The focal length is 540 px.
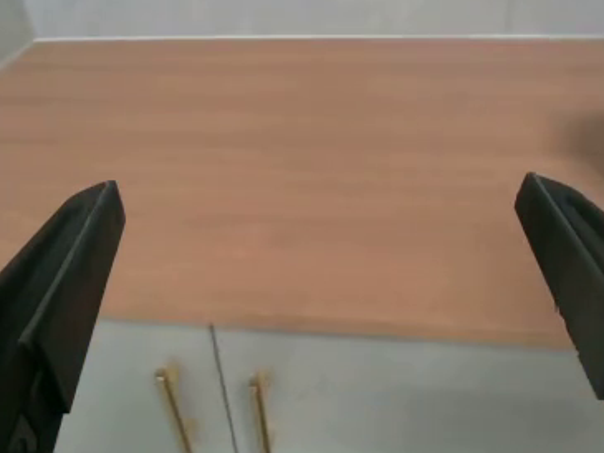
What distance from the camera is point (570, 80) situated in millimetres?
709

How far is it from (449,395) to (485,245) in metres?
0.127

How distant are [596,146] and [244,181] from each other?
375 mm

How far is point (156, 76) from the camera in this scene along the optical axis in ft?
2.432

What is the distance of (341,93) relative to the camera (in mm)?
689

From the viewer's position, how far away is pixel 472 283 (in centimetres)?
41.4

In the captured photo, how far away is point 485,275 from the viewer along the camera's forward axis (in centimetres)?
42.0

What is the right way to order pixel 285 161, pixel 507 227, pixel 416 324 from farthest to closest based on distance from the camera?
pixel 285 161, pixel 507 227, pixel 416 324

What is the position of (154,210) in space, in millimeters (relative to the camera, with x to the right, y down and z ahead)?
(-138, -14, 491)

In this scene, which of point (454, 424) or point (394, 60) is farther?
point (394, 60)

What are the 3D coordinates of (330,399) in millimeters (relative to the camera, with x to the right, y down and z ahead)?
(23, 148, 460)

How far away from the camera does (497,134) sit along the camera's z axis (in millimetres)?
596

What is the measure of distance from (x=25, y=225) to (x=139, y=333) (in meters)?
0.162

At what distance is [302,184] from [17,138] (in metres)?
0.349

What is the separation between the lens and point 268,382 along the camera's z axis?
1.476ft

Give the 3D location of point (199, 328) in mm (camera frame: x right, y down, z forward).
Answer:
(-78, 77, 403)

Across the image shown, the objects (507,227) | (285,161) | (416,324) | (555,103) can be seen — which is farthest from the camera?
(555,103)

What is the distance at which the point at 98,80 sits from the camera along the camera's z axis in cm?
74.1

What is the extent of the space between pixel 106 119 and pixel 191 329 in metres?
0.352

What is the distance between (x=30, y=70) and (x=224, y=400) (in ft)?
1.949

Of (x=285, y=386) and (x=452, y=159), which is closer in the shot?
(x=285, y=386)

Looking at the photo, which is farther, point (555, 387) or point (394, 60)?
point (394, 60)

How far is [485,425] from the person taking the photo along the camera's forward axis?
47.0 cm
